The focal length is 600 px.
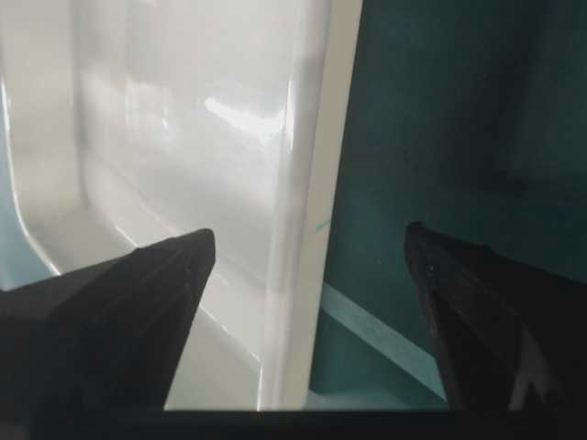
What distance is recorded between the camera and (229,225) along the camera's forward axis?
258mm

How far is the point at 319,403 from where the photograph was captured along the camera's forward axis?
0.769 ft

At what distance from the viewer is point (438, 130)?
163mm

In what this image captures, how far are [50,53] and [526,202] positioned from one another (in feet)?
1.025

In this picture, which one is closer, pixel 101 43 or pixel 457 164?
pixel 457 164

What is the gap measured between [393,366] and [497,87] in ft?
0.314

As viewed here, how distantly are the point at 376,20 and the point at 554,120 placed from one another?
61mm

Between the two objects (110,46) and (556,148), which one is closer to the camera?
(556,148)

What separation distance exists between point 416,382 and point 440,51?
10.1 centimetres

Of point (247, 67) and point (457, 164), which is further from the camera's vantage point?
point (247, 67)

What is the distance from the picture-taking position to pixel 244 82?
22.8 centimetres

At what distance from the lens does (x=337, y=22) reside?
16.6cm

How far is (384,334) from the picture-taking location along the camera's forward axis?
0.196 metres

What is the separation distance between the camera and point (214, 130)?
0.827ft

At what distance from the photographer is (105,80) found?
0.329 metres

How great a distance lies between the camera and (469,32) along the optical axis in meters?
0.150

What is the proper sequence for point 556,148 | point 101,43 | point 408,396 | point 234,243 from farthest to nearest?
point 101,43
point 234,243
point 408,396
point 556,148

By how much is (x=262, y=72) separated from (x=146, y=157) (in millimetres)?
112

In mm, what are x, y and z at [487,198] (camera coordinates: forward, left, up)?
(156, -52, 8)

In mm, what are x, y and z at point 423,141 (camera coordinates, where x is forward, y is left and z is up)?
(168, -38, 25)

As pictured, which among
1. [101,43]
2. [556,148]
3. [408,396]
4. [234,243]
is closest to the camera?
[556,148]

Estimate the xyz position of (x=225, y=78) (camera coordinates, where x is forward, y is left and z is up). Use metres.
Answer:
(0.238, 0.026, 0.060)

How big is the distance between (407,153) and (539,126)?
0.041 m
